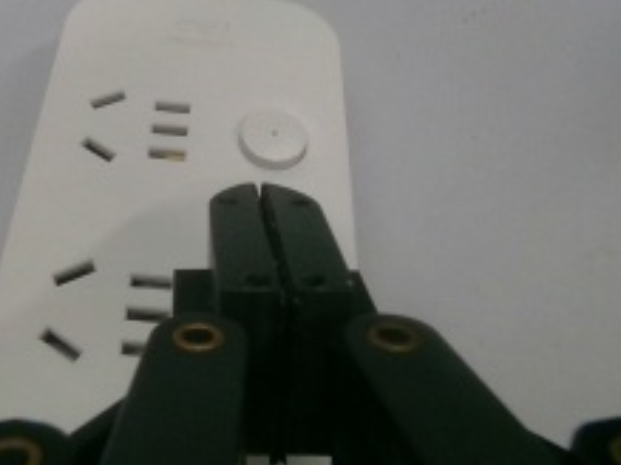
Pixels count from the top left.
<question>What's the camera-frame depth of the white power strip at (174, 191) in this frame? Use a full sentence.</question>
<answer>Relative to the camera, the white power strip at (174, 191) sits at a depth of 12.1 cm.</answer>
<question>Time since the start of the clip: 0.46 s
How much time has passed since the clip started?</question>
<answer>0.46 s have passed since the clip started.</answer>
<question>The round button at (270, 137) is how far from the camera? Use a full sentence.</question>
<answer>The round button at (270, 137) appears at a camera distance of 13.1 cm.</answer>
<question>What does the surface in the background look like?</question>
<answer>It is a plain, pale grey surface.</answer>
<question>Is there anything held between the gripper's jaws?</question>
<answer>No, the jaws are closed with nothing visible between them.</answer>
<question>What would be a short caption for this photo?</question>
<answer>Robot gripper over a power strip</answer>
